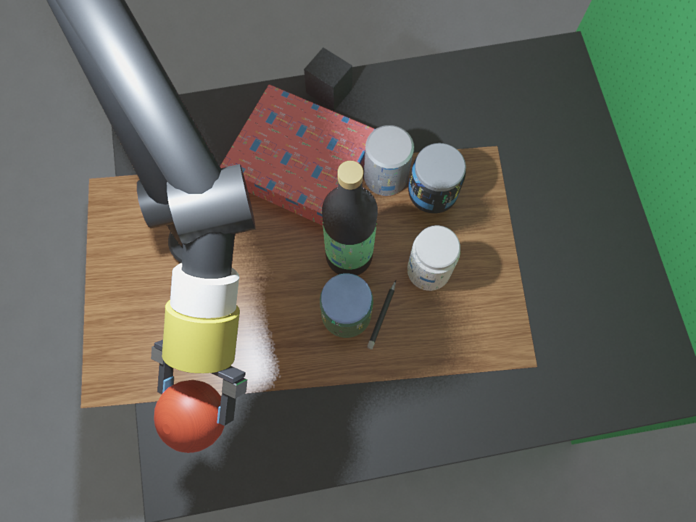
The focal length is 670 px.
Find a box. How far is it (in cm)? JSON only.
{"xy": [328, 78], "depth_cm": 110.3}
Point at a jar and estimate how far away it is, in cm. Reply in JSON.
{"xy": [433, 257], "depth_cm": 95.6}
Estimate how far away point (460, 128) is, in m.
1.156
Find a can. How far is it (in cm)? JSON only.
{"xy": [388, 159], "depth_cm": 101.3}
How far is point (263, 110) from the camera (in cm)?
110.5
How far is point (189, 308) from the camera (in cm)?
66.6
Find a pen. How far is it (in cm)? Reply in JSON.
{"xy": [381, 317], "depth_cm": 103.9}
